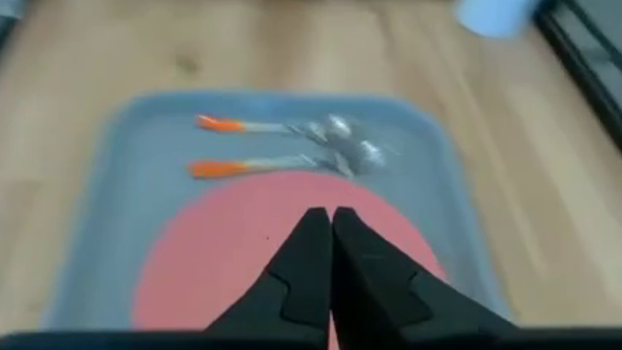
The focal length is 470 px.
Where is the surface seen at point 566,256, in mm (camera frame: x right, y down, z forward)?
(236, 75, 447)

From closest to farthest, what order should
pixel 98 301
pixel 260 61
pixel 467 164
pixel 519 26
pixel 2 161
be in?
pixel 98 301
pixel 2 161
pixel 467 164
pixel 260 61
pixel 519 26

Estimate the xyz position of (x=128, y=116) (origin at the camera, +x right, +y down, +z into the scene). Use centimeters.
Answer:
(-19.0, -6.0, 47.8)

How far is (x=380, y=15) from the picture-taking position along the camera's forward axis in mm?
659

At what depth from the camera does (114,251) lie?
15.48 inches

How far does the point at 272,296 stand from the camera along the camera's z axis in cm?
6.6

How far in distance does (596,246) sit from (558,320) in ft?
0.320

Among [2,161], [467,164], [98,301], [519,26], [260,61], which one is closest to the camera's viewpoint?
[98,301]

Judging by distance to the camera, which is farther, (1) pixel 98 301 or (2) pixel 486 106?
(2) pixel 486 106

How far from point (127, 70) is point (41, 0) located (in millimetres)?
192

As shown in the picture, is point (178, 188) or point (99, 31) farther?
point (99, 31)

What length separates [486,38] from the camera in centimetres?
65.0

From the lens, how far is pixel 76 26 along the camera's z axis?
576mm

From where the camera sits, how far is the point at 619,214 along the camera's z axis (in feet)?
1.595

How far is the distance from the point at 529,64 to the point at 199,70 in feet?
1.407

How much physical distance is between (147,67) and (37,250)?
0.816ft

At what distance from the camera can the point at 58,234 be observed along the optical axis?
40.0 centimetres

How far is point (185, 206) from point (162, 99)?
13.4 cm

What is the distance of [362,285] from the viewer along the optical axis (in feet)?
0.245

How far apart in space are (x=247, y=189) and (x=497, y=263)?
236 mm

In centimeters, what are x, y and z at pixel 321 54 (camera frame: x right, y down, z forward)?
(1.3, -15.4, 59.3)

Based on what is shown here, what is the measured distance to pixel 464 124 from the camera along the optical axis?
542 mm

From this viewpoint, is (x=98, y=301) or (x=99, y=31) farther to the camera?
(x=99, y=31)
